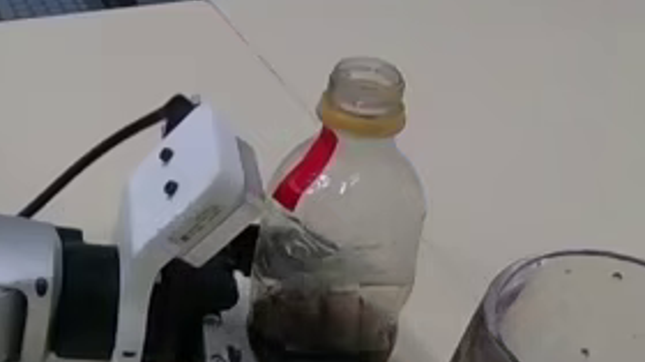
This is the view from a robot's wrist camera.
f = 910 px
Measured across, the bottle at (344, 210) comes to six centimetres.
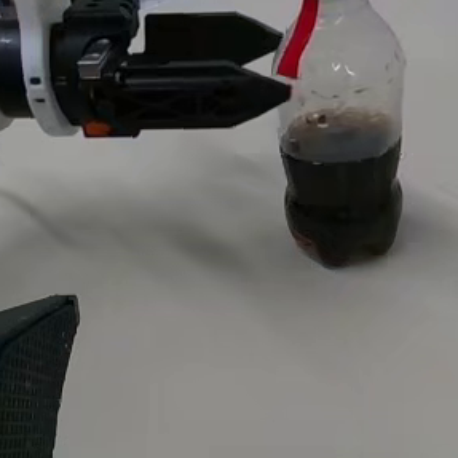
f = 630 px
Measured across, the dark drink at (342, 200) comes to six centimetres.
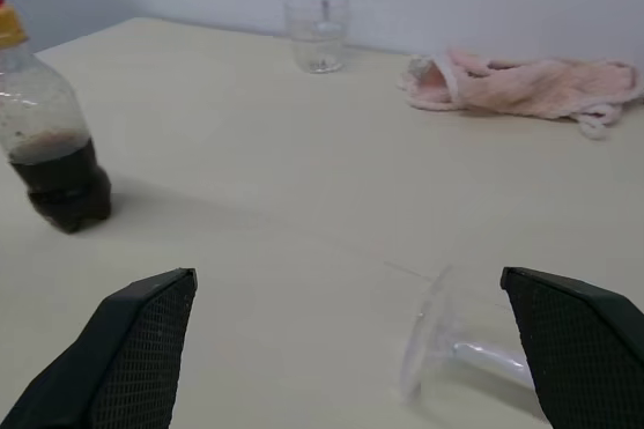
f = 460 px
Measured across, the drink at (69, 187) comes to six centimetres.
